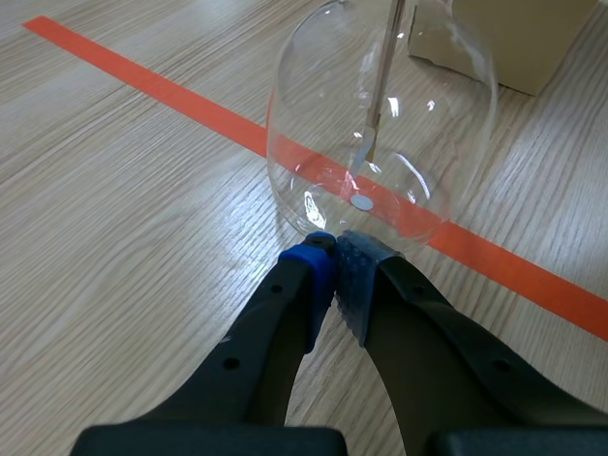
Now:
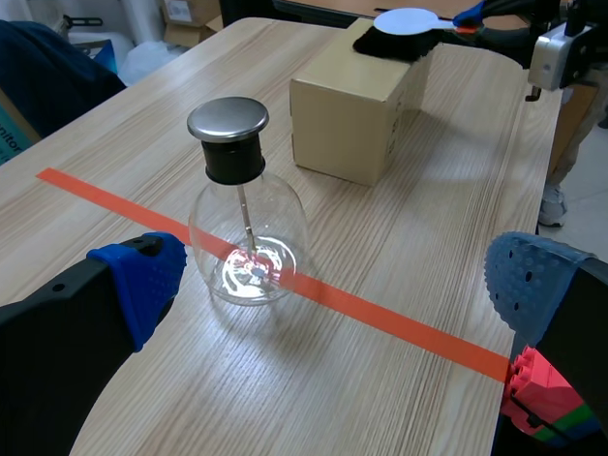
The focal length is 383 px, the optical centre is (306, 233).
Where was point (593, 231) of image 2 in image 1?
out of view
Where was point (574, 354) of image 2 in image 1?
on the gripper
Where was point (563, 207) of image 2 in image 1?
out of view
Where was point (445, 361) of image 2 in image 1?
out of view
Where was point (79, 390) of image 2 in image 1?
on the gripper
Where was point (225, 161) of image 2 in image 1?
out of view
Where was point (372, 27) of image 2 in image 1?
out of view
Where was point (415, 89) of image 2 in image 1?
out of view
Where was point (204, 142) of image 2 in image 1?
out of view
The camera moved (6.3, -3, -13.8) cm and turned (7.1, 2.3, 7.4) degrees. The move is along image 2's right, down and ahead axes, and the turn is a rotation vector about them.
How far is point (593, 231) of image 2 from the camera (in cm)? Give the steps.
Match in image 1: out of view, so can't triangulate
Depth ≈ 135.9 cm
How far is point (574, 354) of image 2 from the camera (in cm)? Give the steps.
Match in image 1: it moves with the camera, so can't triangulate
Depth ≈ 8.2 cm
